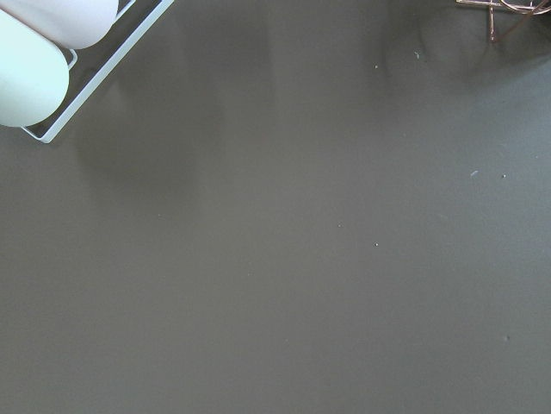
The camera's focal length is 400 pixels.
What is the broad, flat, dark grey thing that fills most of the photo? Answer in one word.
Surface
How long would a straight line from the cup rack at 108,68 to pixel 280,36 be? (Unit: centimeters)
17.4 cm.
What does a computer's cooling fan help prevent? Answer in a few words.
Overheating of its parts
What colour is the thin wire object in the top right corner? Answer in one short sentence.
It is a copper colour.
Say the depth of the cup rack at 108,68. (Unit: centimeters)
39.0 cm.
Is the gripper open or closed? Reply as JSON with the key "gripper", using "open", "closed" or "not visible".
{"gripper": "not visible"}
Where along the depth axis is pixel 273,124, counting from the camera? (Unit: centimeters)
40.1 cm.
How far does the camera sit from pixel 31,309? (Unit: centimeters)
36.9 cm.
